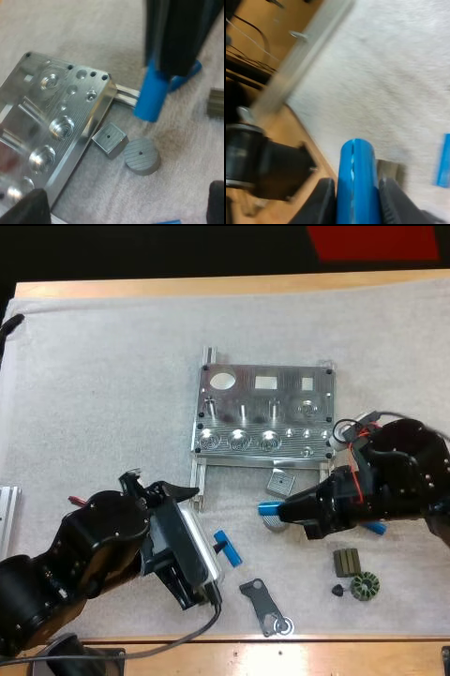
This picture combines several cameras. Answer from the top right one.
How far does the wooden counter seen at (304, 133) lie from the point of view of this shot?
56.0 cm
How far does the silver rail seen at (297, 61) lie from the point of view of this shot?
63.9 cm
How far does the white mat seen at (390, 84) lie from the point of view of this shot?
44.9 cm
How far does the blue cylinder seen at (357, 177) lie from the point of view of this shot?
11.1 cm
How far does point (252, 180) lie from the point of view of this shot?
43.1 cm
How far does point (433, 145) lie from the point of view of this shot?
36.7 cm
